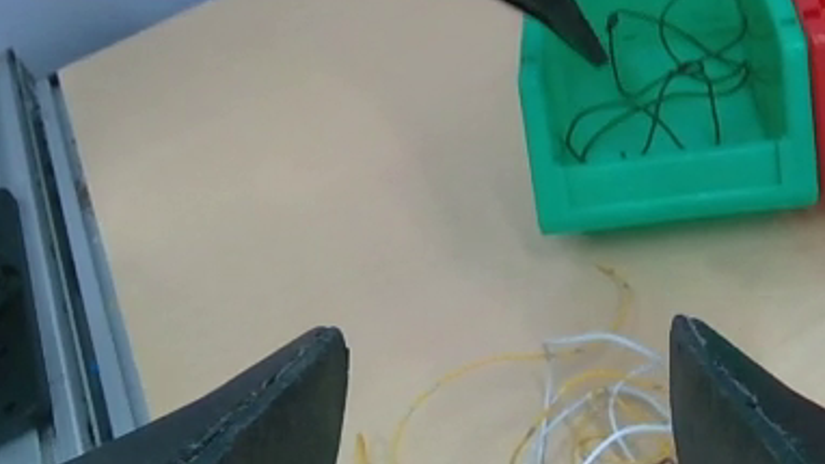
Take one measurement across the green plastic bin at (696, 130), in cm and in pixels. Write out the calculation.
True size ≈ 12.0 cm
Opposite edges: (518, 81), (806, 46)
Apparent size = √((806 - 518)² + (81 - 46)²) = 290 px
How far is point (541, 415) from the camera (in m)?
0.348
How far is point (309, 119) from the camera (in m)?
0.520
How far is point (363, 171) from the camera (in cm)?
47.5
